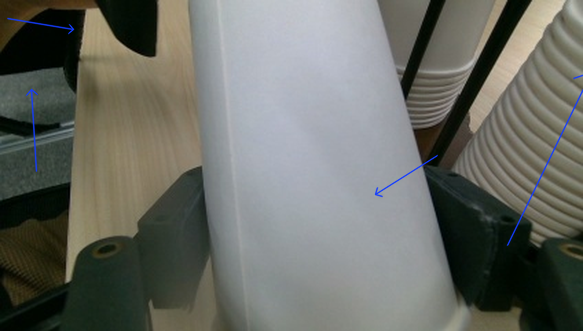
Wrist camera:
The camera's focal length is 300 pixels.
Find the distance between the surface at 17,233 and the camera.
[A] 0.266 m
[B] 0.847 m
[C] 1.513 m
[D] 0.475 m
A

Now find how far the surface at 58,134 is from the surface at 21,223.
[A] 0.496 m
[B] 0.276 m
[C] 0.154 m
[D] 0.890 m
D

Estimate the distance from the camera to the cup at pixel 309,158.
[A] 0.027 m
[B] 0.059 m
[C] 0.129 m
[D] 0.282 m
B

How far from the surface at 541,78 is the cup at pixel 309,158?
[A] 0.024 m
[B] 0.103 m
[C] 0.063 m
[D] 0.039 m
B

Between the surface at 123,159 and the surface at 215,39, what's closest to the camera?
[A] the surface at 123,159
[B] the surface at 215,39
B

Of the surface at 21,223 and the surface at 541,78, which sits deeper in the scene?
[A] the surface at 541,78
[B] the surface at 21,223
B

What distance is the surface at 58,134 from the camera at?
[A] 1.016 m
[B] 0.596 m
A

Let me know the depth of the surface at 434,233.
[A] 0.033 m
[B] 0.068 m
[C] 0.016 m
B

